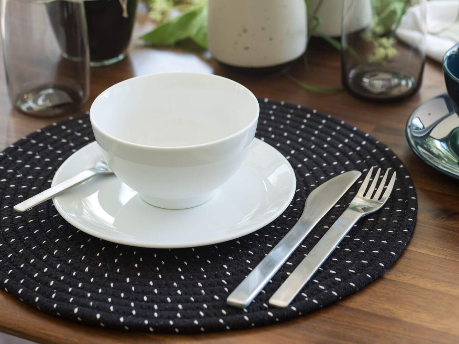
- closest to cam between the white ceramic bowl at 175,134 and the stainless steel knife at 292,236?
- the stainless steel knife
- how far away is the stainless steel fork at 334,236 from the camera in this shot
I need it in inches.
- 23.2 inches
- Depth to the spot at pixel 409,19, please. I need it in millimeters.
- 863 millimeters
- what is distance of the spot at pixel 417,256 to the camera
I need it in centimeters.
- 59.8 centimeters
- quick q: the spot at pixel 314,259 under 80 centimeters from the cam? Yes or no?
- yes
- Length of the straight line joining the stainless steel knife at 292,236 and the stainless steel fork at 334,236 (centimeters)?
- 3.3 centimeters
